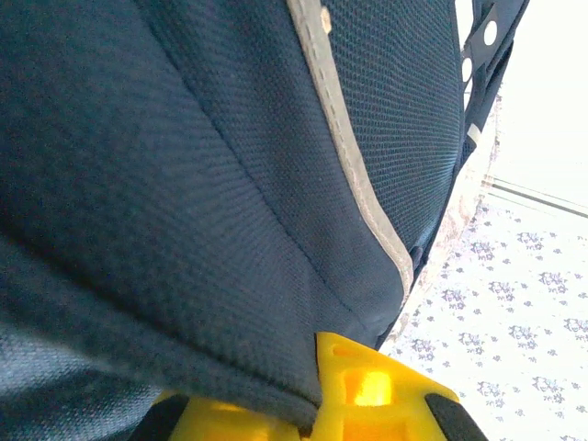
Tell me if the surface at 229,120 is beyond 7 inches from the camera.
nope
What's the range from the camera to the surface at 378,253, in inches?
6.0 inches
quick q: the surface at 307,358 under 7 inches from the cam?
yep
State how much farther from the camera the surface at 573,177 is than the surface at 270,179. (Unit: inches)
20.3 inches
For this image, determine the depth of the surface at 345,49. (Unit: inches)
4.0 inches
